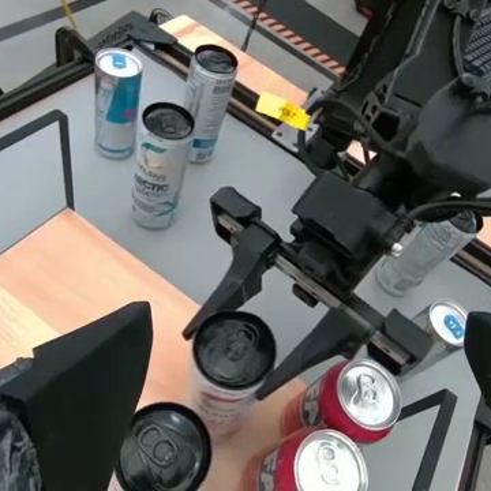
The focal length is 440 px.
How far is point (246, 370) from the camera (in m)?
0.265
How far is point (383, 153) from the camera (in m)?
0.312
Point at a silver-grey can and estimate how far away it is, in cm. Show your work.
Pixel: (167, 120)
Endpoints: (136, 162), (185, 169)
Size in the image = √((185 − 136)² + (169 − 162)²) = 49 px
Real size ≈ 5.2 cm
Distance = focal length × real size ÷ size in the image = 440 × 5.2 ÷ 49 = 46.7 cm
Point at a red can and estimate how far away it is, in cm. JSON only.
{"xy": [348, 403], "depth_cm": 32.5}
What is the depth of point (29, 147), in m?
0.376
